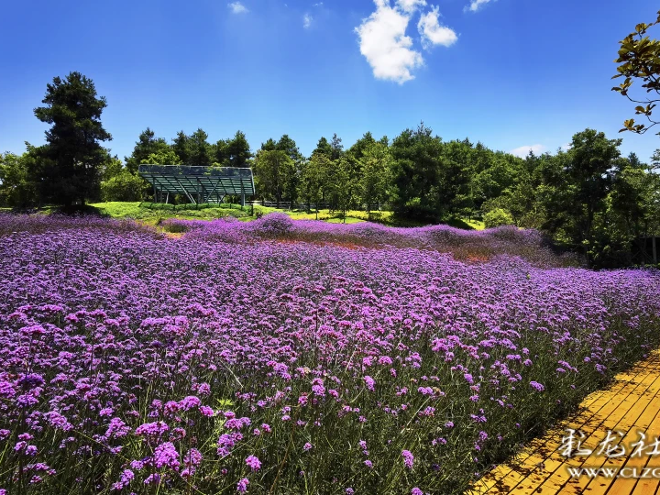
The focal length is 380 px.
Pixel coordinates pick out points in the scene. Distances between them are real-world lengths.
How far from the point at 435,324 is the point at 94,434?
3.40 metres

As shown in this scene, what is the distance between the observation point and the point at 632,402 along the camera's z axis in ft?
14.2

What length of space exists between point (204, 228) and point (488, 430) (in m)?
15.6

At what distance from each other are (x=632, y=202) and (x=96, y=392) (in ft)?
86.1

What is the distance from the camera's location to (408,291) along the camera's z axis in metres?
6.31

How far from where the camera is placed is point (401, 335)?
429 cm

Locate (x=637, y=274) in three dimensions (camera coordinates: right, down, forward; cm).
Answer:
(956, 84, 1162)

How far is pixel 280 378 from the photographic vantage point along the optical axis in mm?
3213

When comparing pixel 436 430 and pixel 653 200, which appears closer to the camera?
pixel 436 430

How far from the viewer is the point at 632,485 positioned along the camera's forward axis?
2.86m

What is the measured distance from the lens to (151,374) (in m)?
2.89

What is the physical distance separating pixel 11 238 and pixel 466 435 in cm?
1015

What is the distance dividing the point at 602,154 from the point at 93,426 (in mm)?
25475

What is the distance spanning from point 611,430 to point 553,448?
0.77 metres

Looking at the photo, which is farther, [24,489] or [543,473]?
[543,473]

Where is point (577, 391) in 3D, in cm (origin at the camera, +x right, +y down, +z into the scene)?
(277, 162, 421)

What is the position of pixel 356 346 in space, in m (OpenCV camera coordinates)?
(0.26, 0.97, 3.73)

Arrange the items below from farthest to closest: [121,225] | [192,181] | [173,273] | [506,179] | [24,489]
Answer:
[506,179], [192,181], [121,225], [173,273], [24,489]

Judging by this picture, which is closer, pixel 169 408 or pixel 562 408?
pixel 169 408

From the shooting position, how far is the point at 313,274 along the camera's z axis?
7.66 m

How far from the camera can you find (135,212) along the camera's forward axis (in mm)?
27158

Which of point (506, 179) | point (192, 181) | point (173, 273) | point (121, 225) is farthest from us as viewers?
point (506, 179)

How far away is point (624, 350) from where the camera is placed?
582cm
